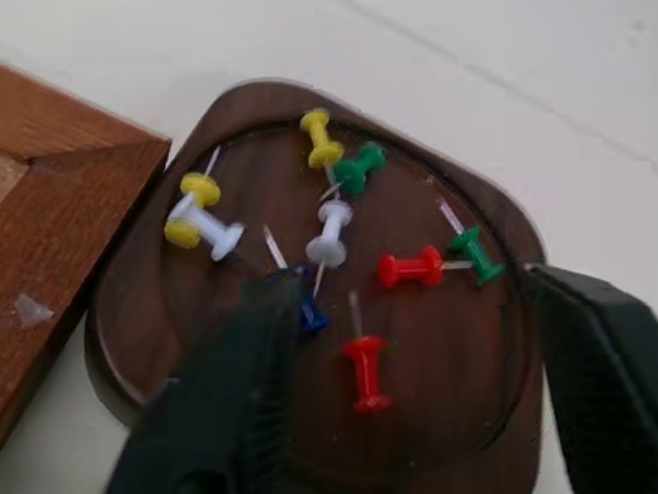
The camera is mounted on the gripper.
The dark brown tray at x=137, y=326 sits 10.9 cm from the camera.
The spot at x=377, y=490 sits 11.4 cm from the camera.
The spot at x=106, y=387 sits 10.4 cm from the camera.
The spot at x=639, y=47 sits 29.8 cm from the camera.
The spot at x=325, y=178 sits 15.9 cm from the camera.
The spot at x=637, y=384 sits 6.4 cm from the camera.
